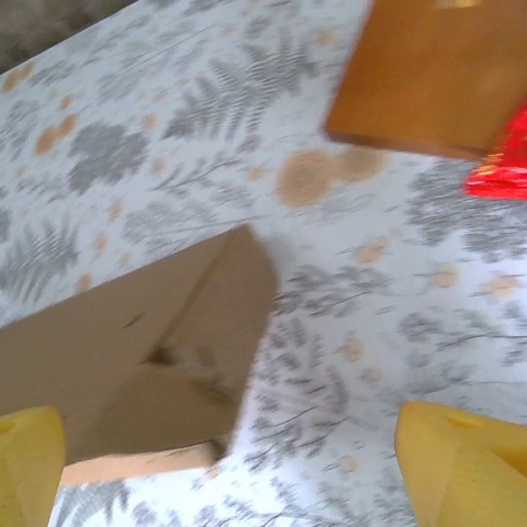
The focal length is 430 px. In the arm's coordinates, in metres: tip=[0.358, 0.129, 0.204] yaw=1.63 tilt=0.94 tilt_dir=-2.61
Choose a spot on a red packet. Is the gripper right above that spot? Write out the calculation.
Red packet: pixel (508, 175)
Spot straight below the gripper: (406, 422)
Error right in the picture ≈ 0.077 m
Error up in the picture ≈ 0.119 m
Picture right, in the arm's axes = (cos(yaw), sin(yaw)) = (cos(1.63), sin(1.63)) = (-0.059, 0.998)
Picture up, in the arm's axes = (-sin(yaw), cos(yaw)) = (-0.998, -0.059)
Move = error right × picture right + error up × picture up = 0.077 × (-0.059, 0.998) + 0.119 × (-0.998, -0.059) = (-0.123, 0.070) m
Target = tip + move = (0.358, 0.129) + (-0.123, 0.070) = (0.235, 0.199) m
Distance to move = √((-0.123)² + 0.070²) = 0.142 m
Lined up (within 0.02 m)? 0.142 ≥ 0.02, so no
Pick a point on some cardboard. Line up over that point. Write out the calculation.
Cardboard: pixel (437, 77)
Spot straight below the gripper: (406, 422)
Error right in the picture ≈ 0.057 m
Error up in the picture ≈ 0.201 m
Picture right, in the arm's axes = (cos(yaw), sin(yaw)) = (cos(1.63), sin(1.63)) = (-0.059, 0.998)
Picture up, in the arm's axes = (-sin(yaw), cos(yaw)) = (-0.998, -0.059)
Move = error right × picture right + error up × picture up = 0.057 × (-0.059, 0.998) + 0.201 × (-0.998, -0.059) = (-0.204, 0.045) m
Target = tip + move = (0.358, 0.129) + (-0.204, 0.045) = (0.154, 0.174) m
Distance to move = √((-0.204)² + 0.045²) = 0.209 m
Lined up before moving (within 0.02 m)? 0.209 ≥ 0.02, so no
